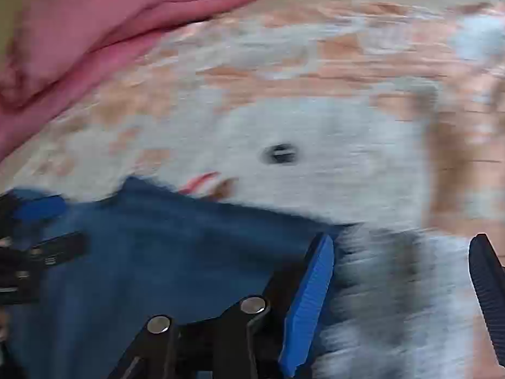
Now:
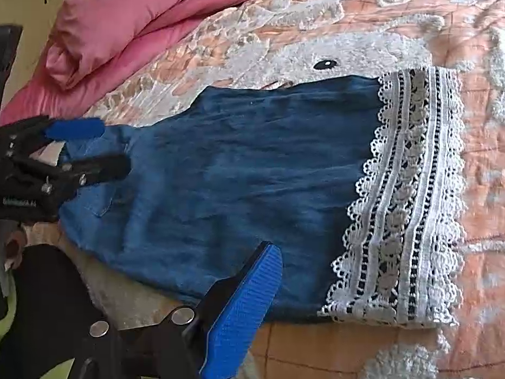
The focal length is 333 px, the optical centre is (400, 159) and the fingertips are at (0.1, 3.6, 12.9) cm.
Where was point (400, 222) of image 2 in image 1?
out of view
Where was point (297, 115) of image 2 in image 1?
[225, 272]
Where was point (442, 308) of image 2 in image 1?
out of view
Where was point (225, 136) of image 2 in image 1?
[135, 274]
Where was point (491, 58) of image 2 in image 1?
out of view
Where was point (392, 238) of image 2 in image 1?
out of view
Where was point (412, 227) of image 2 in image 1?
out of view
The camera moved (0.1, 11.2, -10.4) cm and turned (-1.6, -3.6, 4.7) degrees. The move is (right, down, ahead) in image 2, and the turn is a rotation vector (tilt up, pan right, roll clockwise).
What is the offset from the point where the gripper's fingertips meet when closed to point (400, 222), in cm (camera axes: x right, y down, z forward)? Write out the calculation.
Same point in image 1: out of view, so can't triangulate
Estimated depth ≈ 18.4 cm
Right of the camera = (x − centre x) × depth ÷ focal length = (400 − 400) × 18.4 ÷ 333 = 0.0 cm
Down from the camera = (y − centre y) × depth ÷ focal length = (222 − 159) × 18.4 ÷ 333 = 3.5 cm
Offset = (right, down, depth) − fingertips = (0.0, 3.5, 18.4) − (0.1, 3.6, 12.9) = (-0.1, -0.1, 5.5) cm
If I closed now, would that point be between the fingertips? no
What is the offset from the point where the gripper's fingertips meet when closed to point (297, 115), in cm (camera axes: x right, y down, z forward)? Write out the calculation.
Same point in image 1: (225, 272)
Lens distortion: too large to triangulate
Estimated depth ≈ 28.6 cm
Right of the camera ≈ -9.2 cm
Down from the camera ≈ -3.9 cm
Offset = (right, down, depth) − fingertips = (-9.2, -3.9, 28.6) − (0.1, 3.6, 12.9) = (-9.3, -7.5, 15.7) cm
If I closed now, would that point be between the fingertips? no
